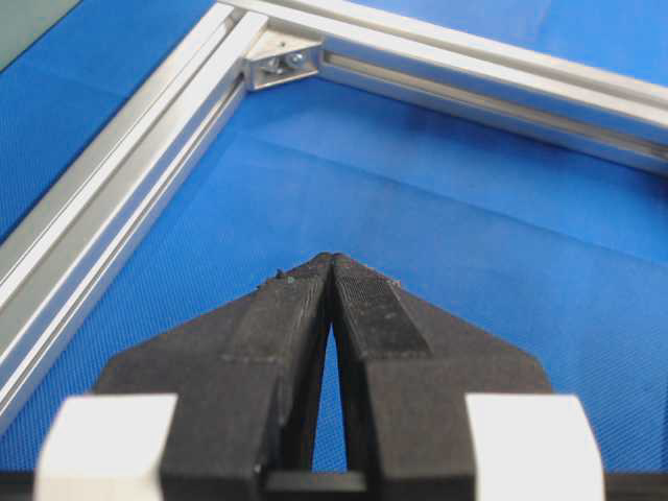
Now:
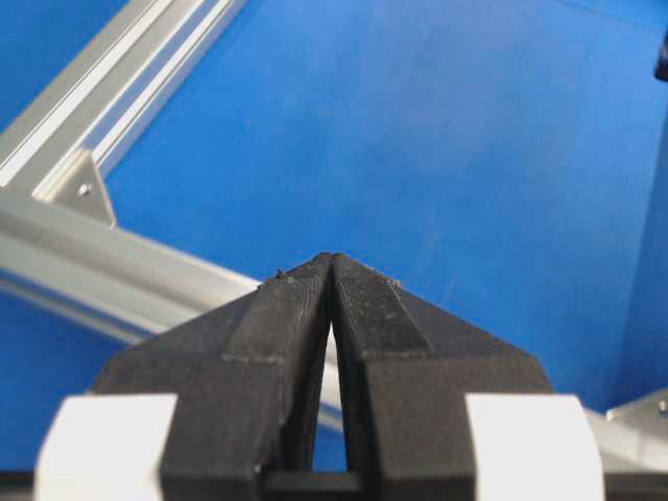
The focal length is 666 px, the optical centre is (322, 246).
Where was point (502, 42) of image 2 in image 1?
[473, 291]
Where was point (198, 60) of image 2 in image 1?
[72, 341]
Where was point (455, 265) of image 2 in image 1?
out of view
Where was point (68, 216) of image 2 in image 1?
out of view
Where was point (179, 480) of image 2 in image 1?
on the gripper
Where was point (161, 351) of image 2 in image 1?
on the gripper
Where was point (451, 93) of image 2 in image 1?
hidden
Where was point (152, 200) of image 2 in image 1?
out of view
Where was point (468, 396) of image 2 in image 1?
on the gripper
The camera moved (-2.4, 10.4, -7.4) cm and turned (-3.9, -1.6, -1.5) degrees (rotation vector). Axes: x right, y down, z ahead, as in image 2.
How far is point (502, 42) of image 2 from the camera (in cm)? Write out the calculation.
In image 1: (473, 291)
Lens distortion: small
With the camera's turn undone = (473, 291) rotated by (3.9, 1.6, 1.5) degrees = (492, 250)
Disparity in y = 250 - 42 = 208 px
Pixels from centre = 250 - 246 = 4 px
Depth = (focal length * move down - pixels from centre * move ahead) / disparity = (666 * 10.4 - 4 * (-7.4)) / 208 = (6926.4 - (-29.6)) / 208 = 6956 / 208 = 33.4 cm
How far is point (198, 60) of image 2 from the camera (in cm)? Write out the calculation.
In image 1: (72, 341)
Lens distortion: small
With the camera's turn undone = (72, 341) rotated by (3.9, 1.6, 1.5) degrees = (93, 288)
Disparity in y = 288 - 60 = 228 px
Pixels from centre = 288 - 246 = 42 px
Depth = (focal length * move down - pixels from centre * move ahead) / disparity = (666 * 10.4 - 42 * (-7.4)) / 228 = (6926.4 - (-310.8)) / 228 = 7237.2 / 228 = 31.7 cm
